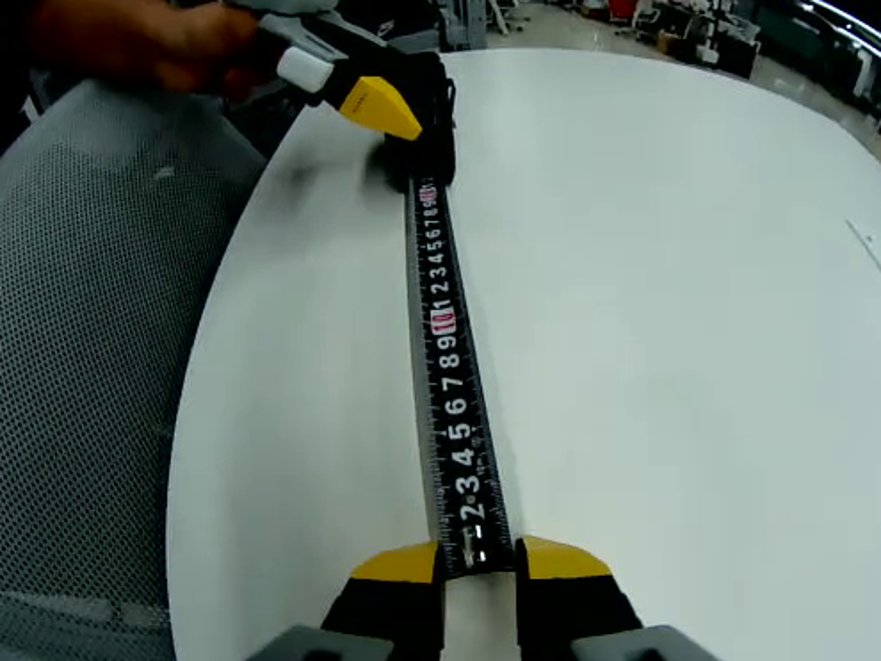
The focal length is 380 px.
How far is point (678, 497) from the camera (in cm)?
13.4
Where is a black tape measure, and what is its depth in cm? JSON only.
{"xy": [474, 537], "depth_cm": 11.3}
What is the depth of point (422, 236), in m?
0.188
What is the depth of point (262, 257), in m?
0.212
